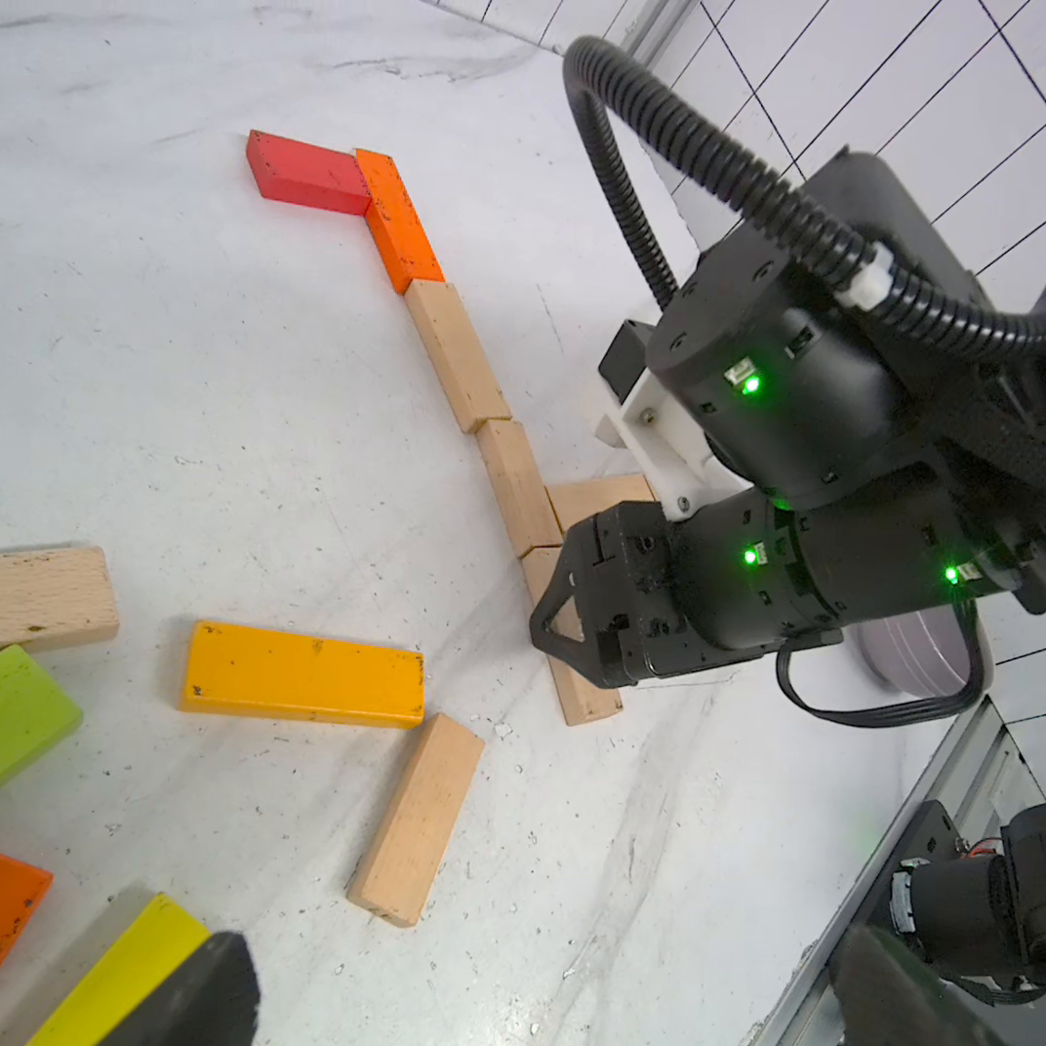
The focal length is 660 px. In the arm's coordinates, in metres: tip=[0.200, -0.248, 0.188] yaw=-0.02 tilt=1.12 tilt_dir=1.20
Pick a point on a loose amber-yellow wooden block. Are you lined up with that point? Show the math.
Loose amber-yellow wooden block: pixel (304, 676)
Going straight down, the gripper lands at: (228, 987)
Error right in the image ≈ 0.002 m
Error up in the image ≈ 0.097 m
Image right, in the arm's axes = (cos(yaw), sin(yaw)) = (cos(-0.02), sin(-0.02)) = (1.000, -0.020)
Image up, in the arm's axes = (-sin(yaw), cos(yaw)) = (0.020, 1.000)
Move = error right · image right + error up · image up = 0.002 · (1.000, -0.020) + 0.097 · (0.020, 1.000) = (0.004, 0.097) m
Goal = tip + move = (0.200, -0.248) + (0.004, 0.097) = (0.204, -0.151) m
Length of the move = √(0.004² + 0.097²) = 0.097 m
Lined up (within 0.02 m)? 0.097 ≥ 0.02, so no
